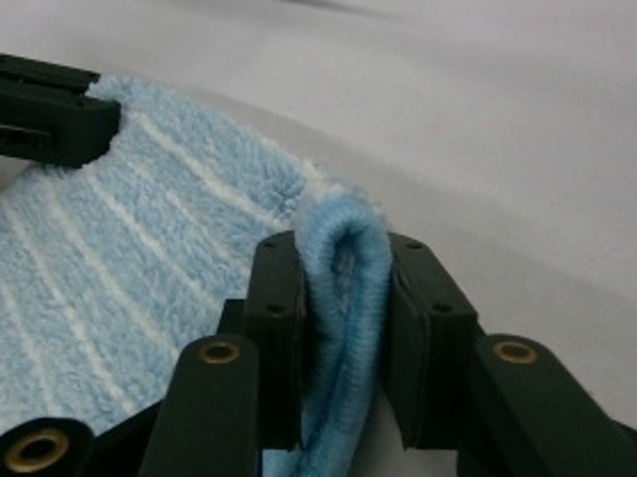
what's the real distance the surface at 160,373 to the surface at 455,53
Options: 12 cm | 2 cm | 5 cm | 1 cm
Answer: 12 cm
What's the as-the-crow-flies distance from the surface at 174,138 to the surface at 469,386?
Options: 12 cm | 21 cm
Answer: 12 cm
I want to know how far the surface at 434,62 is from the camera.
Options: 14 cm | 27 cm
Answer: 14 cm
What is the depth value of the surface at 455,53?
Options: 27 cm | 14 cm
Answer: 14 cm
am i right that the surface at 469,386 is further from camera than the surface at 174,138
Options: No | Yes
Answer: No
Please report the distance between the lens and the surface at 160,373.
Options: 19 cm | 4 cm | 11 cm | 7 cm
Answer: 11 cm
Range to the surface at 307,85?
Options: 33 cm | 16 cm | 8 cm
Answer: 16 cm
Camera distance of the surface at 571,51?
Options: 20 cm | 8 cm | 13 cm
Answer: 13 cm
